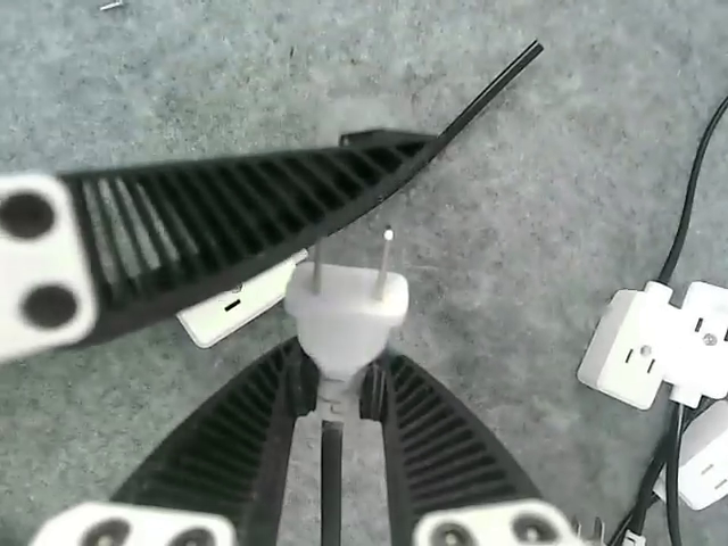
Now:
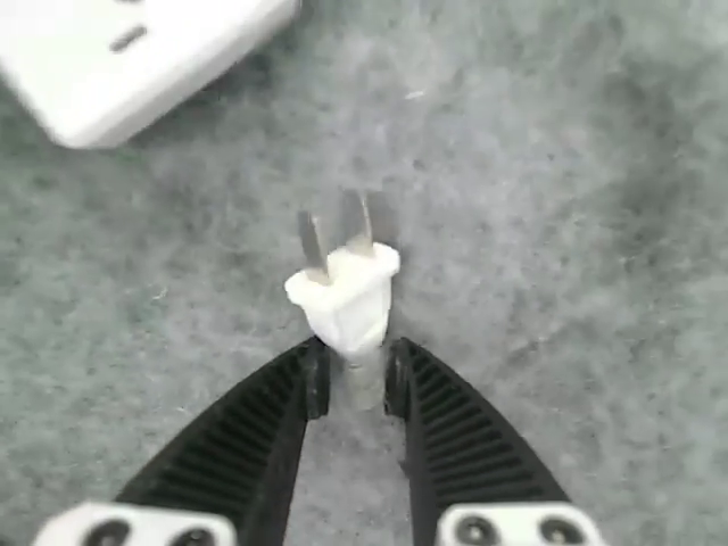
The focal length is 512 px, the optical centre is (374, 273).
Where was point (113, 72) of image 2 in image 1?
[227, 319]
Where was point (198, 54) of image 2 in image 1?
[262, 311]
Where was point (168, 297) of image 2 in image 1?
hidden
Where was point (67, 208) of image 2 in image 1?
[179, 371]
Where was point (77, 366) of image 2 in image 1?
hidden
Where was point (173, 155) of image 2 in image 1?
[236, 345]
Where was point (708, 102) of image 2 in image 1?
[491, 323]
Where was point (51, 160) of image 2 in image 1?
[176, 347]
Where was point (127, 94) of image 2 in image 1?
[232, 328]
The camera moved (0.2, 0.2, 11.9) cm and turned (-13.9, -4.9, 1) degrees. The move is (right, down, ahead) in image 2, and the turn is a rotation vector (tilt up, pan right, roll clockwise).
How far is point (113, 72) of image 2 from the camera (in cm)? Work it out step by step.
Match in image 1: (227, 319)
Lens distortion: small
Corrected for the turn = (227, 319) rotated by (13.9, 4.9, -1) degrees = (272, 196)
Disparity in x = 272 - 113 = 159 px
Pixels from centre = 272 - 374 = -102 px
Depth = (focal length * move right - pixels from centre * move ahead) / disparity = (512 * 0.2 - (-102) * 11.9) / 159 = (102.4 - (-1213.8)) / 159 = 1316.2 / 159 = 8.3 cm
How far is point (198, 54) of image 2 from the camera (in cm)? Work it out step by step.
Match in image 1: (262, 311)
Lens distortion: small
Corrected for the turn = (262, 311) rotated by (13.9, 4.9, -1) degrees = (306, 188)
Disparity in y = 188 - 54 = 134 px
Pixels from centre = 188 - 273 = -85 px
Depth = (focal length * move down - pixels from centre * move ahead) / disparity = (512 * 0.2 - (-85) * 11.9) / 134 = (102.4 - (-1011.5)) / 134 = 1113.9 / 134 = 8.3 cm
